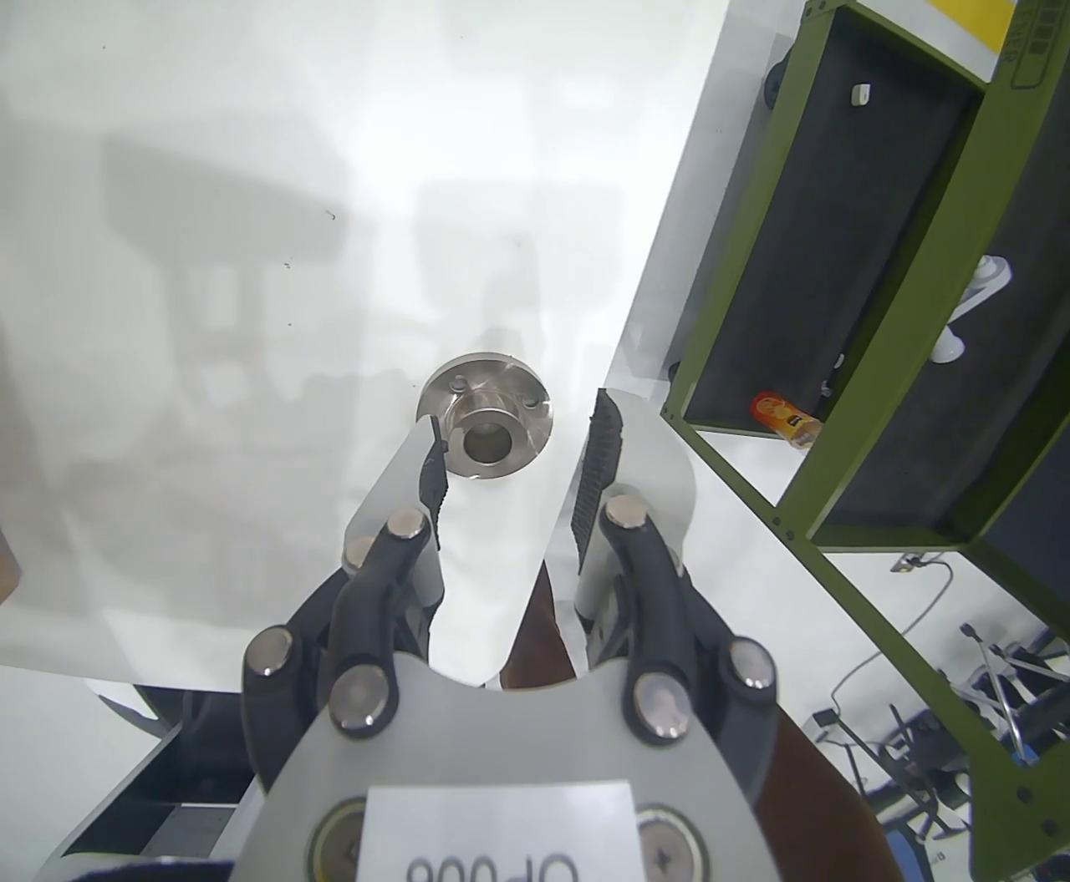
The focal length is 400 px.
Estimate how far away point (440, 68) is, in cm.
11.1
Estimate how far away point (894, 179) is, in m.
0.594
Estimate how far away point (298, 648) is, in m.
0.067
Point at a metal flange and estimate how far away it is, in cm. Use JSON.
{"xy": [484, 425], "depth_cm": 15.3}
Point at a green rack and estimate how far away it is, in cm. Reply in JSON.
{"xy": [838, 333], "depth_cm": 70.9}
